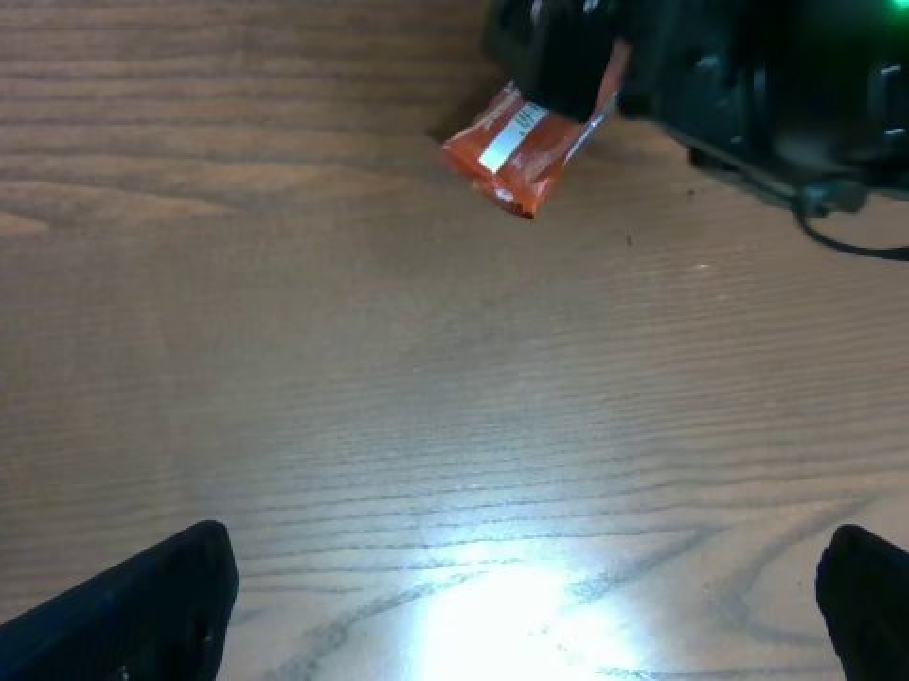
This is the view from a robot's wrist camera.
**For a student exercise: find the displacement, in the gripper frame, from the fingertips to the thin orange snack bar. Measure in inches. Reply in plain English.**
Roughly 0.2 inches to the left, 1.2 inches up and 7.8 inches forward.

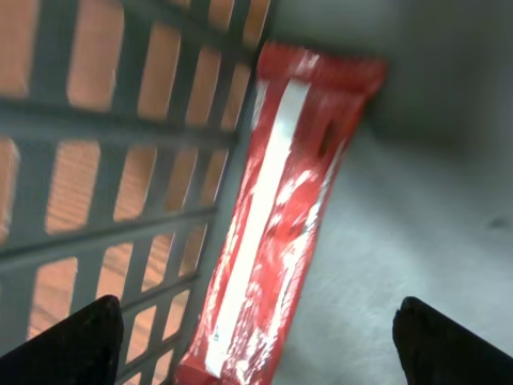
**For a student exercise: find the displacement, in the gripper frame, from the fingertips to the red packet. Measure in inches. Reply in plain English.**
Roughly 1.1 inches to the right, 1.9 inches up and 3.4 inches forward.

